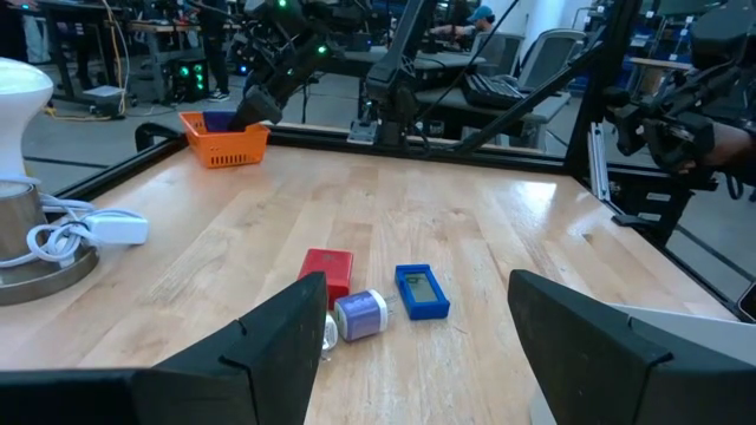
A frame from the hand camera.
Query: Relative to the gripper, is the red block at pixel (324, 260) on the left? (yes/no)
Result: Yes.
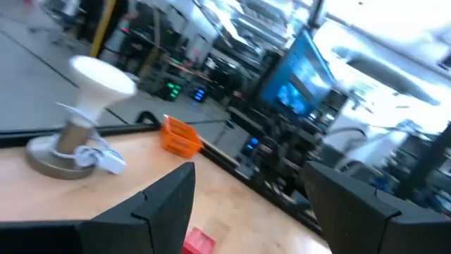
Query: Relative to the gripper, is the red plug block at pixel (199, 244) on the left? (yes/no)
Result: Yes.
